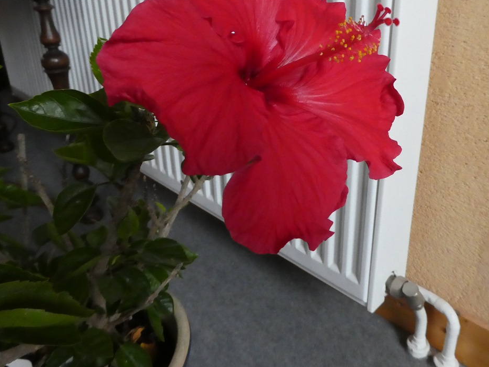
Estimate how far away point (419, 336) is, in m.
0.64
